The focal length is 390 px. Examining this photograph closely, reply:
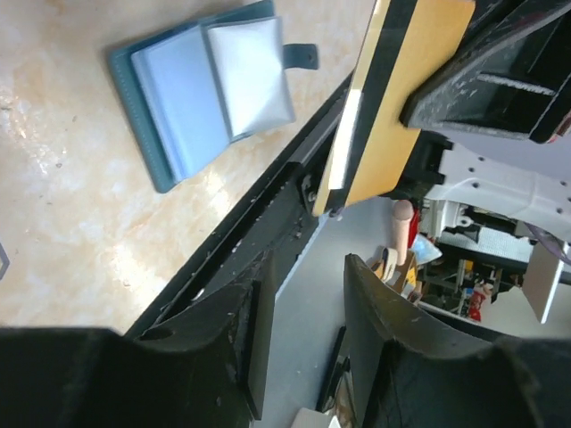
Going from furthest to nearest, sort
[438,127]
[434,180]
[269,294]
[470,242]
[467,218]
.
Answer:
[470,242] > [467,218] > [434,180] > [438,127] > [269,294]

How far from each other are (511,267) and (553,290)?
4.434 meters

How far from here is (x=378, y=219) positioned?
83.2cm

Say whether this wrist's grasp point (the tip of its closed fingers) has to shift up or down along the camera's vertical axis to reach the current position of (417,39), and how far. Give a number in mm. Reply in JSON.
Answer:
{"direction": "up", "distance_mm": 79}

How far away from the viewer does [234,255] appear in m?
0.400

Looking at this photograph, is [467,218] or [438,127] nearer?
[438,127]

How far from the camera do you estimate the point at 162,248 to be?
31.4cm

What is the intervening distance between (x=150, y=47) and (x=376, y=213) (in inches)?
25.20

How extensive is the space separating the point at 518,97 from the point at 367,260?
2.179ft

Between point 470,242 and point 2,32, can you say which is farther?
point 470,242

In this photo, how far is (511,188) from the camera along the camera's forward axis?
442mm

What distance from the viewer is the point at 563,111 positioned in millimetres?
169

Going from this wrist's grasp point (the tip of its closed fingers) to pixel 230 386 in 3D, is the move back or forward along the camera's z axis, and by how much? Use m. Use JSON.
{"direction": "back", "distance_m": 0.080}

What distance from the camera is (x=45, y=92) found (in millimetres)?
214

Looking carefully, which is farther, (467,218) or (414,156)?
(467,218)

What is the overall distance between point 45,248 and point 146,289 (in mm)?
91

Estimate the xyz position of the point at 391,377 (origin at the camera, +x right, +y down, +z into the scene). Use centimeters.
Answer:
(1.7, 2.6, 6.1)

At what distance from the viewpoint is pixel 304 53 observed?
33.2 centimetres

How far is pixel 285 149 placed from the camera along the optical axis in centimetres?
44.7

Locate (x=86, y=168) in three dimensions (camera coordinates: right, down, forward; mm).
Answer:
(-123, -28, 244)

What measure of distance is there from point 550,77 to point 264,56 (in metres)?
0.214

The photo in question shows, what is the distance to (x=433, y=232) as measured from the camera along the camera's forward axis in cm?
150.3

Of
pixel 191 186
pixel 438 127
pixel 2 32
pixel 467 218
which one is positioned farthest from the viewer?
pixel 467 218

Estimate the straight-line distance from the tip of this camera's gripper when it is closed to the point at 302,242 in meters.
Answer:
0.373

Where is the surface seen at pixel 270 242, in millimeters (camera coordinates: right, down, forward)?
(-17, 34, 454)

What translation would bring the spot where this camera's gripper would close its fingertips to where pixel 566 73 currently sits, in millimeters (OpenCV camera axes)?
(115, -81, 12)

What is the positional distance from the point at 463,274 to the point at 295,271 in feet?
19.389
